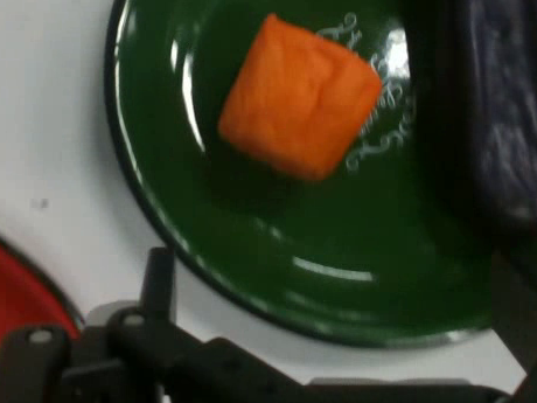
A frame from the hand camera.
The physical width of the orange block comes out to 5 cm.
Of the orange block and the green plate, the more remote from the camera is the green plate.
